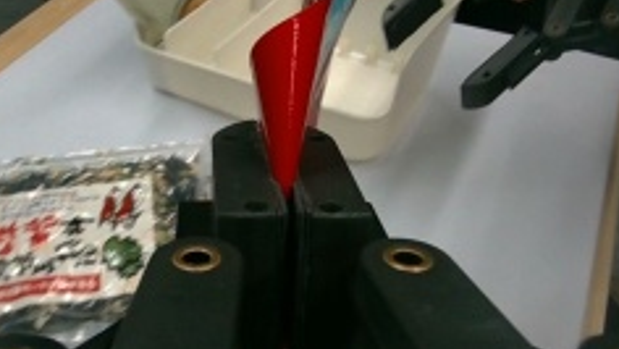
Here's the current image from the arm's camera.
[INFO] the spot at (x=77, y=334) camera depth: 30.6 centimetres
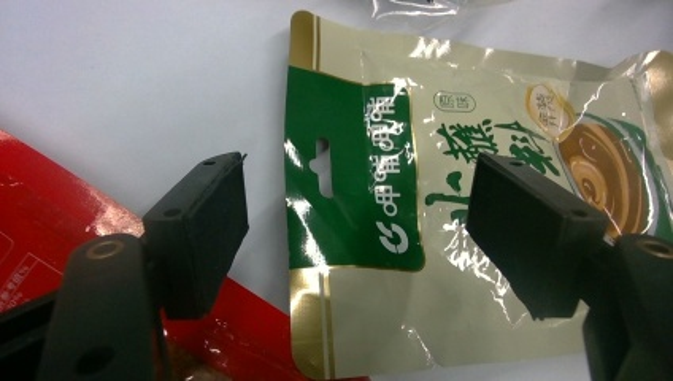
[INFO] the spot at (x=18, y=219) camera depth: 9.3 centimetres
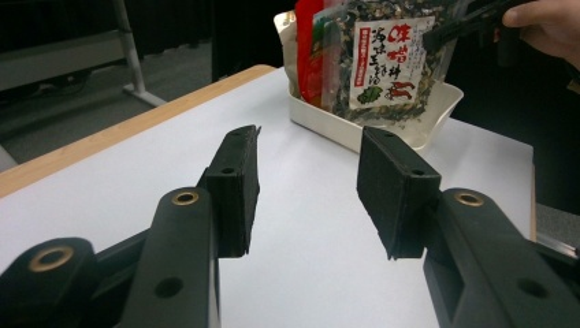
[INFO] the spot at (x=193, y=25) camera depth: 247.9 centimetres
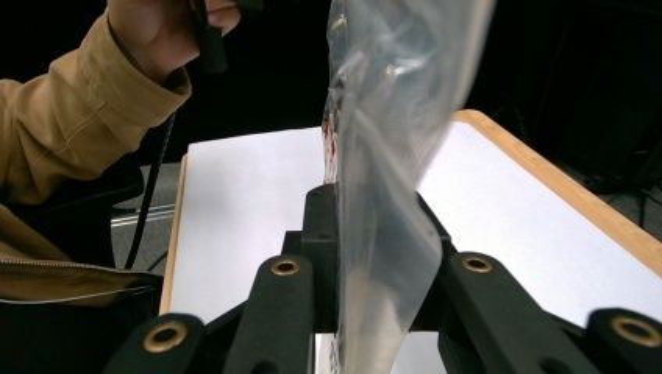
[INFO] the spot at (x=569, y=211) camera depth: 43.9 centimetres
